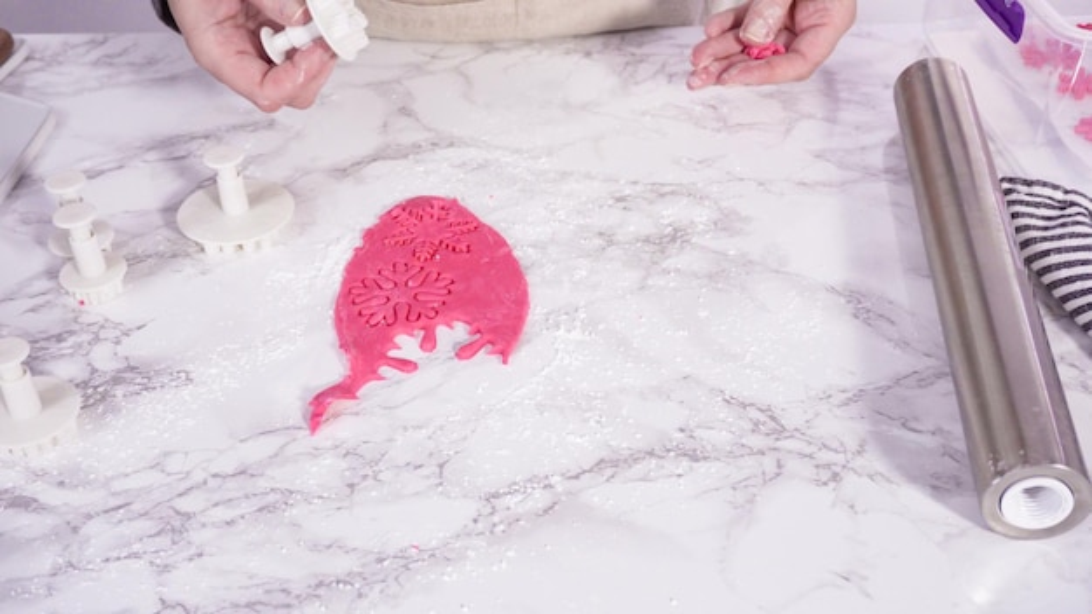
Prompt: gripper aperture needed for the pink fondant at (x=424, y=292) in cm? Digits only.
Response: 8.4

Prompt: How long is the cut-out snowflake shape at (x=400, y=295) in actual size in cm? Digits only.
Response: 5.4

Prompt: How wide is the white plastic tool at (x=234, y=208), for grasping purposes in cm? Digits only.
Response: 6.0

